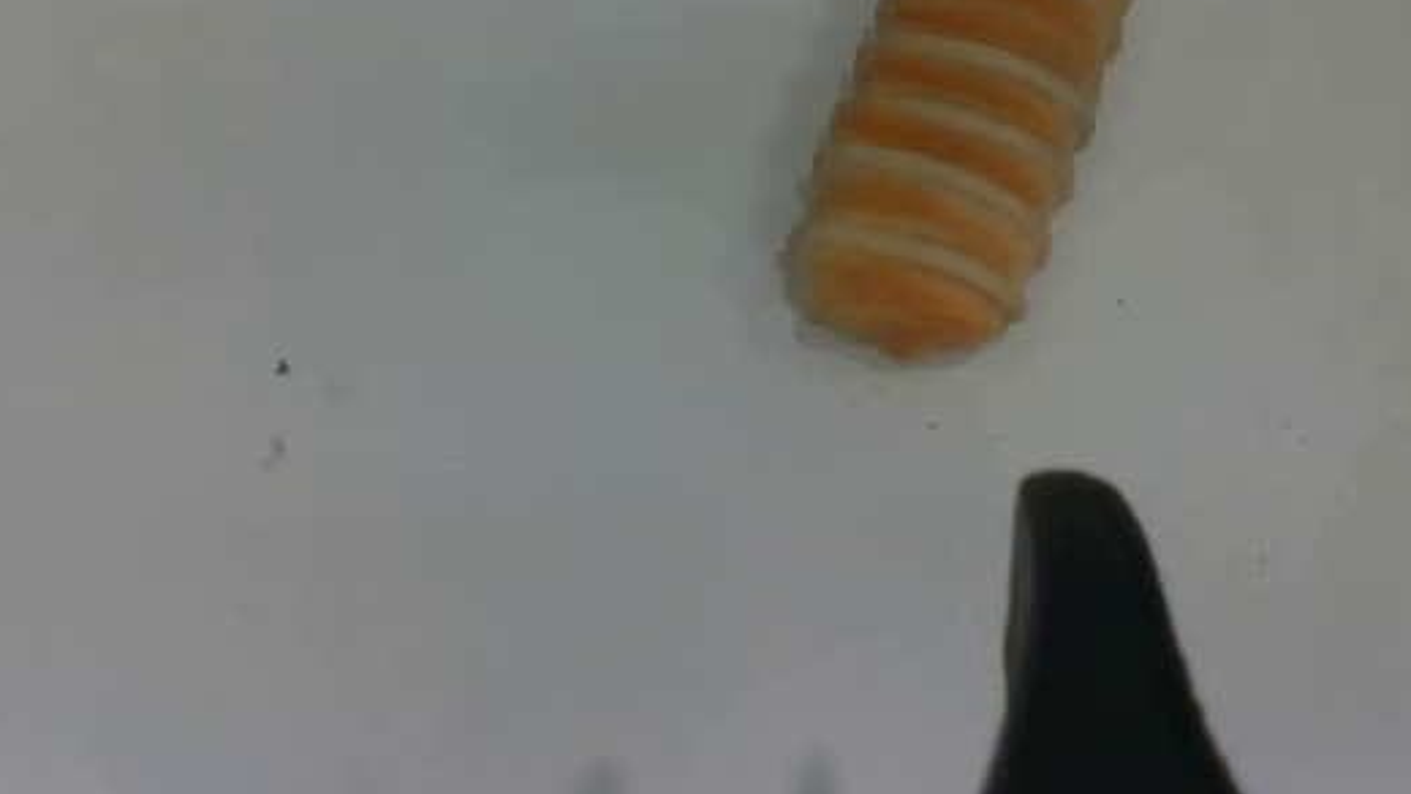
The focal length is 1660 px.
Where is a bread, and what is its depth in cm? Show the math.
Position in the image: (966, 101)
Opposite edges: (854, 65), (1084, 148)
Span in the image = √((1084 − 854)² + (148 − 65)²) = 245 px
True span ≈ 5.9 cm
Depth = focal length × true span / span in the image = 1660 × 5.9 / 245 = 40.0 cm
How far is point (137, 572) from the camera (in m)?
0.376
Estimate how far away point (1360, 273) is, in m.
0.422
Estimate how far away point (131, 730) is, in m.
0.361
